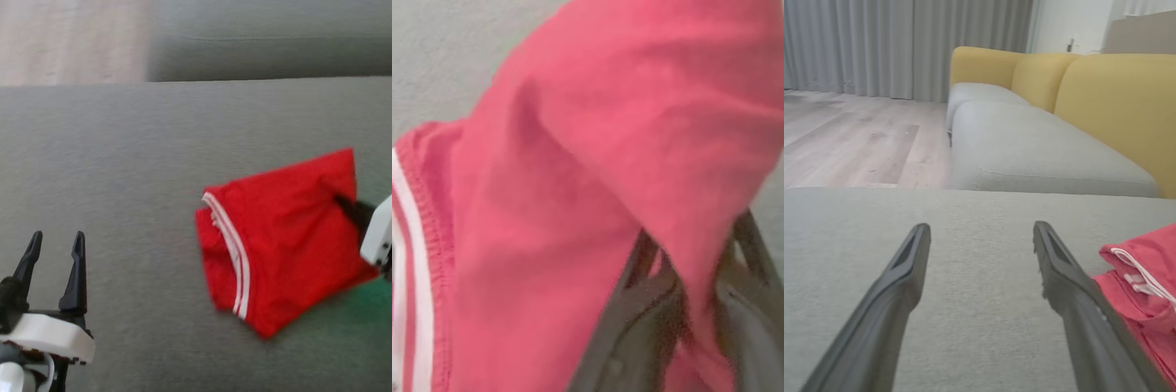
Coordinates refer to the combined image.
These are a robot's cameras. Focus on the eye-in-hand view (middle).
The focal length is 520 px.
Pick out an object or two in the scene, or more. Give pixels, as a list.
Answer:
- garment (638, 96)

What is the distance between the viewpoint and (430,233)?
8.03 inches

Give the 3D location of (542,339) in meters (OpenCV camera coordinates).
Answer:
(-0.010, 0.032, 0.123)

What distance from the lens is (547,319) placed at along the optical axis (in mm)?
121

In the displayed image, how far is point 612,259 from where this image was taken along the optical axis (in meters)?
0.11

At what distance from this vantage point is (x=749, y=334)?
0.07m

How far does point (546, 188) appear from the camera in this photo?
114mm

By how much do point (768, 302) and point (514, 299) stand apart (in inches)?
2.71

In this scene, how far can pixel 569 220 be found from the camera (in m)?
0.11

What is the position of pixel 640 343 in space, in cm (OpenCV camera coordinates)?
(0.7, 2.0, 7.1)

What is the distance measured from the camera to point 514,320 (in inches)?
4.99

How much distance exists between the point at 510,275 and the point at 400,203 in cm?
10.7

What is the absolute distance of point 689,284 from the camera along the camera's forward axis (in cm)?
8.2
